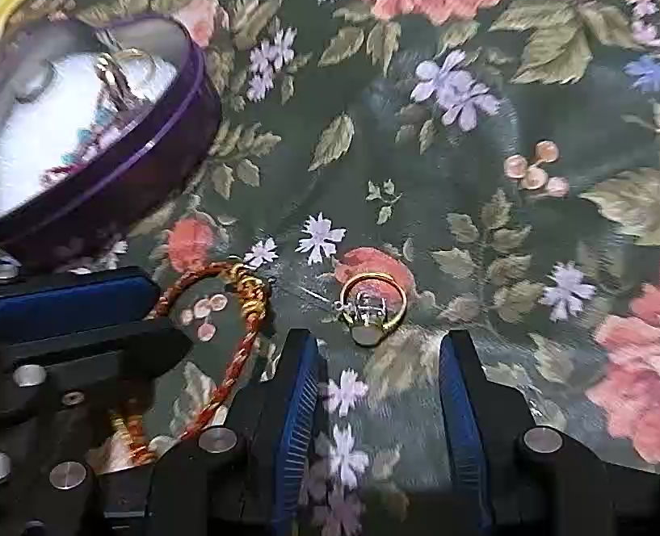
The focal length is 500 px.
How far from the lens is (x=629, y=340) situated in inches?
4.58

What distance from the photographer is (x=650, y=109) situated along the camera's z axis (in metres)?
0.124

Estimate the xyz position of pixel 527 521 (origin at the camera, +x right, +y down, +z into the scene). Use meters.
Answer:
(0.029, 0.040, 0.066)

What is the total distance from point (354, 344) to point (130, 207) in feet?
0.289

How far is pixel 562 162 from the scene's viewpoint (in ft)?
0.423

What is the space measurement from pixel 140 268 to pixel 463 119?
0.109 metres

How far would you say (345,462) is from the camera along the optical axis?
12.2cm

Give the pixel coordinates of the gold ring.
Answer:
[372,302]

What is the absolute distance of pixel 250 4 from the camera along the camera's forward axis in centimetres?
18.8

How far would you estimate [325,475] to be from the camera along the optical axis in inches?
4.75

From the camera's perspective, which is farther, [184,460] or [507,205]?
[507,205]

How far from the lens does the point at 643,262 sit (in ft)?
0.390

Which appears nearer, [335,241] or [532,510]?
[532,510]

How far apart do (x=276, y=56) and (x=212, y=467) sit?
149 millimetres

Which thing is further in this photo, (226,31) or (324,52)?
(226,31)

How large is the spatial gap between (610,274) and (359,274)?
0.072 meters

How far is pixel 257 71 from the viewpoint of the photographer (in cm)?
17.8

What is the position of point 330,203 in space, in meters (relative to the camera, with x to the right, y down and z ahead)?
(0.000, -0.020, 0.154)
